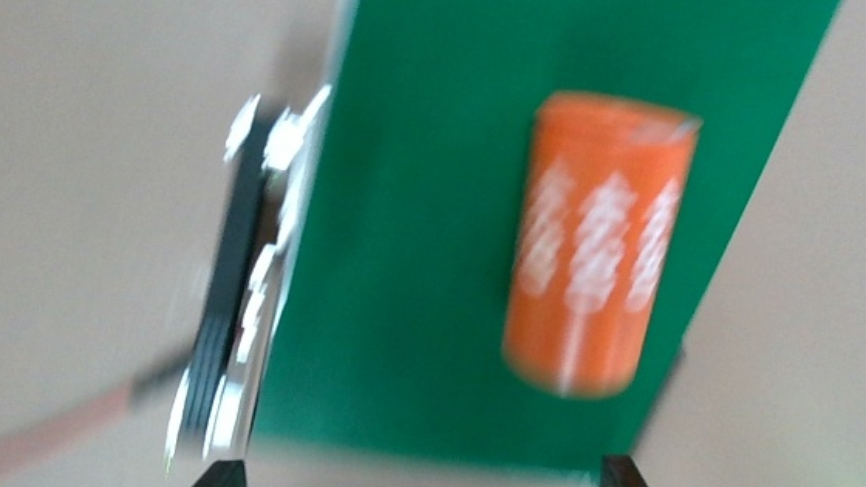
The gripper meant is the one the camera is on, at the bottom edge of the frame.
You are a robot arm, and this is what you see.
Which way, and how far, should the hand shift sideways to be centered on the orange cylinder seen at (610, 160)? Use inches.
right by 2.0 inches
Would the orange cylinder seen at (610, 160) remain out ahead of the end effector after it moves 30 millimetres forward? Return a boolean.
false
